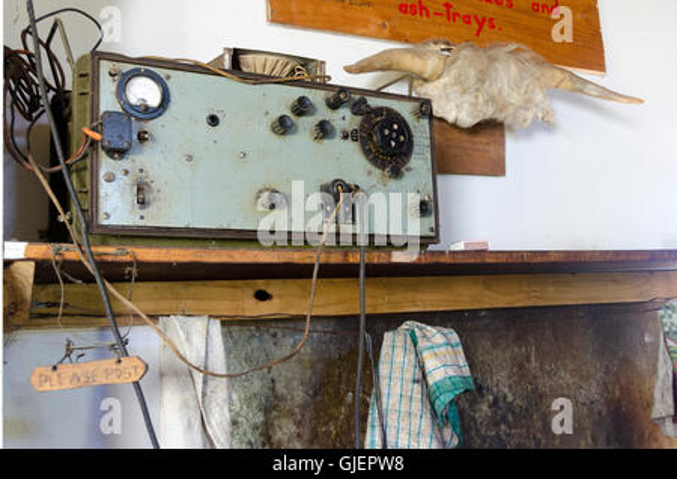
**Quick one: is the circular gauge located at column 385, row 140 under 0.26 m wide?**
yes

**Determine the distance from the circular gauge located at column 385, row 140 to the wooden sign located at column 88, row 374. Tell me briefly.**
Close to 0.57 m.

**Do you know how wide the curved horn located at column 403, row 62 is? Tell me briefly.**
Approximately 0.04 m.

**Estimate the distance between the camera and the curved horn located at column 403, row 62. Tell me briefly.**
About 1.89 m.

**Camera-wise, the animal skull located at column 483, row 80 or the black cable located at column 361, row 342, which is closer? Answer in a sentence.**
The black cable is closest.

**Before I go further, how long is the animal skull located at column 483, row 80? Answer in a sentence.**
It's 0.56 m long.

